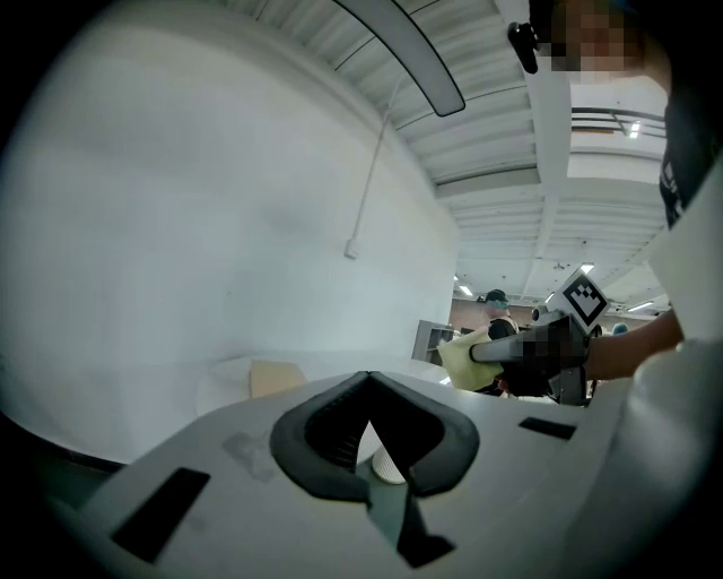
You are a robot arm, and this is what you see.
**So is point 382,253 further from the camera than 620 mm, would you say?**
Yes.

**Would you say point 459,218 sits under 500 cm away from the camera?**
Yes.

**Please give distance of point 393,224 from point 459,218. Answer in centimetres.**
180.7 cm.

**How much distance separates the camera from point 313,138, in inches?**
28.6 in.

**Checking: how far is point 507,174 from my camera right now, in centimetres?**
125.2 cm.

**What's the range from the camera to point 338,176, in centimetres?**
86.3 cm.

